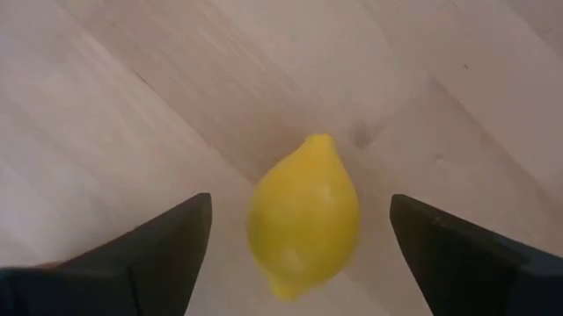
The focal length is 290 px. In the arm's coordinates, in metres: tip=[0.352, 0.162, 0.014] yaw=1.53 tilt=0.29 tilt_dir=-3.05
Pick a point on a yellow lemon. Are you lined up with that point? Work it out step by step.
Yellow lemon: pixel (303, 215)
Spot straight below the gripper: (308, 204)
Offset right in the image ≈ -0.003 m
Offset up in the image ≈ -0.002 m
Image right, in the arm's axes = (cos(yaw), sin(yaw)) = (cos(1.53), sin(1.53)) = (0.041, 0.999)
Image up, in the arm's axes = (-sin(yaw), cos(yaw)) = (-0.999, 0.041)
Move = offset right × image right + offset up × image up = -0.003 × (0.041, 0.999) + (-0.002) × (-0.999, 0.041) = (0.002, -0.003) m
Target = tip + move = (0.352, 0.162) + (0.002, -0.003) = (0.354, 0.159) m
Distance to move = √(0.002² + (-0.003)²) = 0.004 m
Lined up (within 0.02 m)? 0.004 < 0.02, so yes
